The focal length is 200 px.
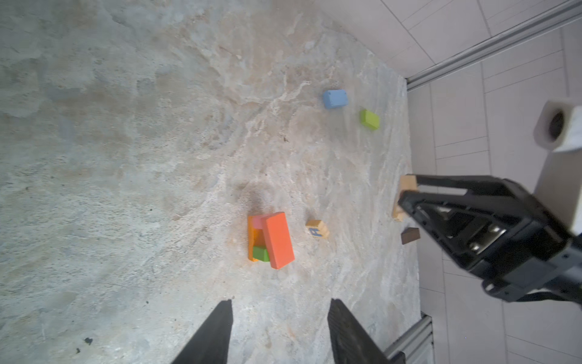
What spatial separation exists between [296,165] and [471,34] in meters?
0.608

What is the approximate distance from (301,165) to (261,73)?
15.3 cm

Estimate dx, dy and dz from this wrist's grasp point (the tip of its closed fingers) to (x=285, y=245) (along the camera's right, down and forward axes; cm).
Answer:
(0.6, 1.1, 16.2)

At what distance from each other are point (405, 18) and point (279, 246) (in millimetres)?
587

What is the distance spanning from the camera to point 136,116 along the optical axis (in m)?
0.221

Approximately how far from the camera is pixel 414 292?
0.613 metres

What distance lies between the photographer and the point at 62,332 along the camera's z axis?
17.8 centimetres

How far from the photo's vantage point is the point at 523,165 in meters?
0.519

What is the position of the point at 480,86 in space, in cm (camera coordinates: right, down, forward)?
(56.7, -28.6, 58.1)

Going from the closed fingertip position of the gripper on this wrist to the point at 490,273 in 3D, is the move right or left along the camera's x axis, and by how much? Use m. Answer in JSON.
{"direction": "right", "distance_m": 0.182}

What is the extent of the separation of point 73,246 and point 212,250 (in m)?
0.128

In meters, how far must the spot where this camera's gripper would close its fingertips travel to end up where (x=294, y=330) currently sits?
0.286

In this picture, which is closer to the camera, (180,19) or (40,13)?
(40,13)

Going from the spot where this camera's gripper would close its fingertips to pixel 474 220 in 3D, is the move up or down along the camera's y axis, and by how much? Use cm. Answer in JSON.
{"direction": "up", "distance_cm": 2.9}

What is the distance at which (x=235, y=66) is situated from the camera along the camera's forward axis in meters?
0.297

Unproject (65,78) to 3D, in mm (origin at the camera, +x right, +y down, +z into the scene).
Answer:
(-202, -101, 190)

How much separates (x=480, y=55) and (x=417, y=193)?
675 mm

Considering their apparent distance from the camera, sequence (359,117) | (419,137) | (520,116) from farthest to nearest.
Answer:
(419,137)
(520,116)
(359,117)

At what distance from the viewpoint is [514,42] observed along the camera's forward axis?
1.721 ft

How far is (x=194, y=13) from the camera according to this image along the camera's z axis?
267 mm

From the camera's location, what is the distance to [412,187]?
0.204 metres

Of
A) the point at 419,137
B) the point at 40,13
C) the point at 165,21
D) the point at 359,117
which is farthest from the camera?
the point at 419,137

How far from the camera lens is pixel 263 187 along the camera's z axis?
314 millimetres

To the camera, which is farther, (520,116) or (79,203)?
(520,116)

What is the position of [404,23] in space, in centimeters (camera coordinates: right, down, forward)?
(29.8, -38.6, 49.5)

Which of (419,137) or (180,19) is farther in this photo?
(419,137)

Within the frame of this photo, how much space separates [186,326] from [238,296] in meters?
0.067
